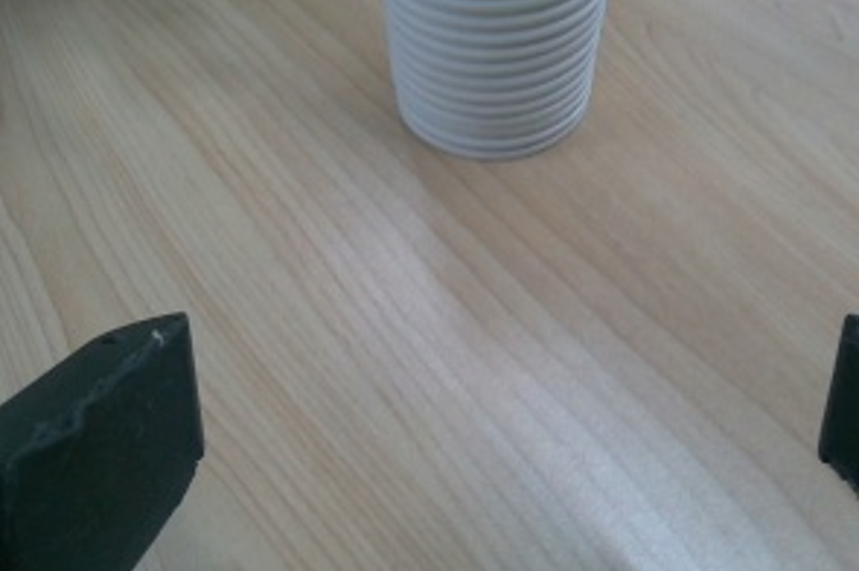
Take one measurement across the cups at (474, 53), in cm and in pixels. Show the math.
Physical size ≈ 6.6 cm
Edge pixels: (391, 53), (595, 53)
Size in pixels = 595 - 391 = 204 px
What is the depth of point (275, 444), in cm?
17.2
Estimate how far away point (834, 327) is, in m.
0.181
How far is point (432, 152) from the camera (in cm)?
22.6
